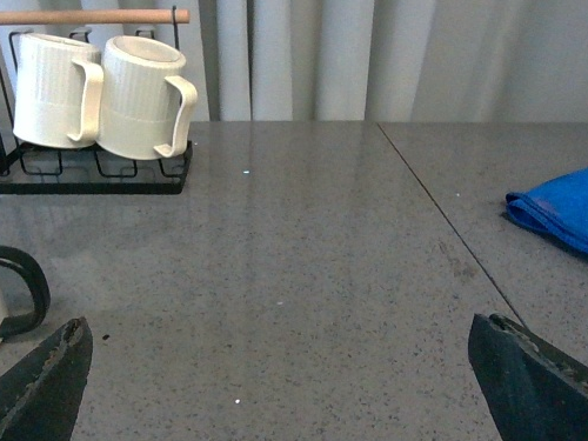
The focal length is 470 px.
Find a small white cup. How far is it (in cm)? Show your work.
Location: (59, 72)
Edge pixels: (55, 147), (61, 38)
Span in pixels = √((61 − 55)² + (147 − 38)²) = 109 px
Physical span ≈ 10.3 cm
Distance = focal length × physical span ÷ span in pixels = 470 × 10.3 ÷ 109 = 44.4 cm
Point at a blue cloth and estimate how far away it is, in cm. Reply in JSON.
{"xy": [563, 207], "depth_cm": 41.4}
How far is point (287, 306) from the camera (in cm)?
34.7
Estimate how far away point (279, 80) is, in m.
0.701
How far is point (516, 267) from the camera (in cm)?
38.6
